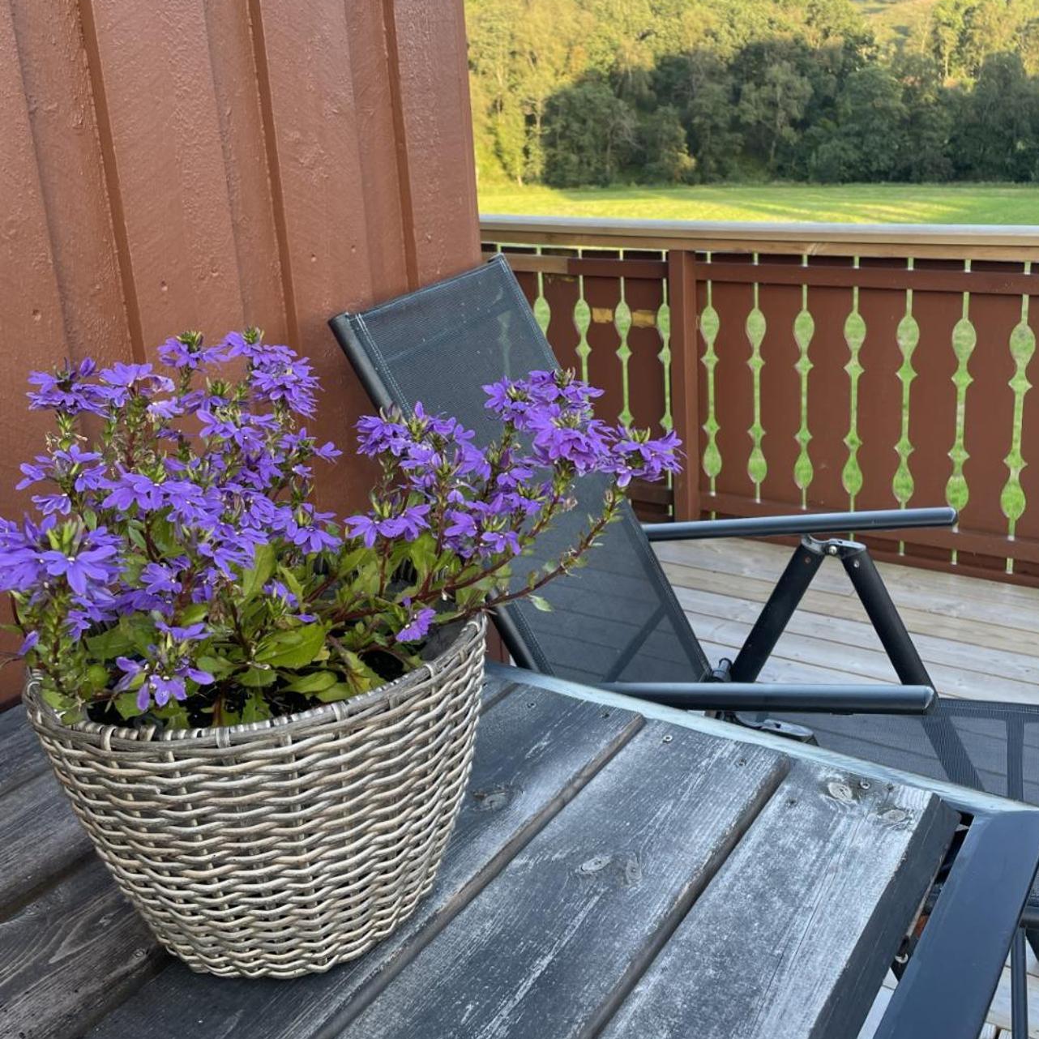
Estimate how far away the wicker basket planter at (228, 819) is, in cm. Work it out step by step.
Opposite edges: (25, 710), (480, 710)
Physical span ≈ 28.8 cm
Span in the image = 480 − 25 = 455 px
Focal length ≈ 1070 px
Distance from the camera = focal length × physical span / span in the image = 1070 × 28.8 / 455 = 67.7 cm
